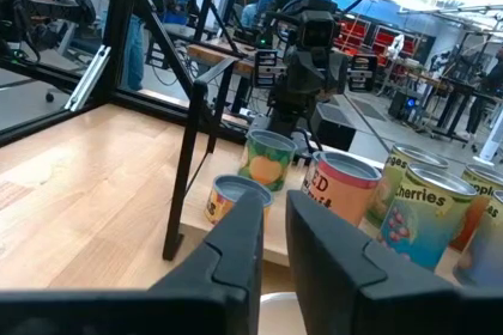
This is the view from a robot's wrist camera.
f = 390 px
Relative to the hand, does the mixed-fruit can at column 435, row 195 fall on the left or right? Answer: right
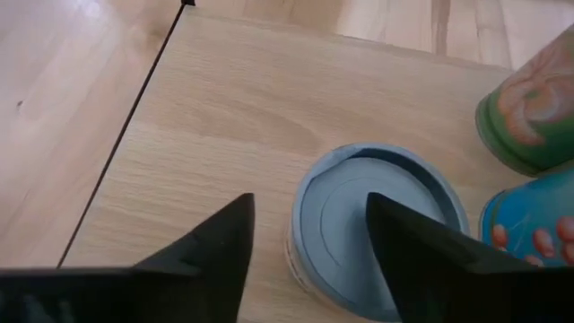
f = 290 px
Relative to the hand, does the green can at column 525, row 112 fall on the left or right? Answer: right
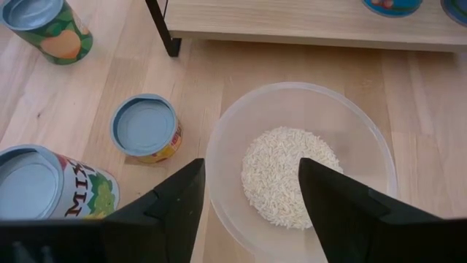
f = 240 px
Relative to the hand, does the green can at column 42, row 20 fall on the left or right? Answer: left
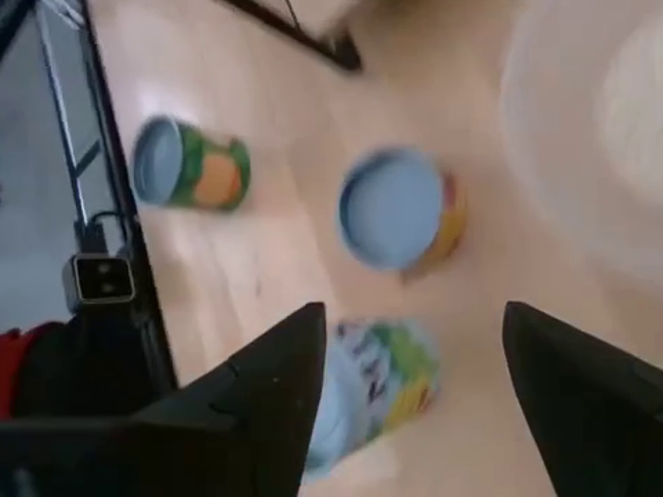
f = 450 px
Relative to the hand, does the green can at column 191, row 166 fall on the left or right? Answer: left
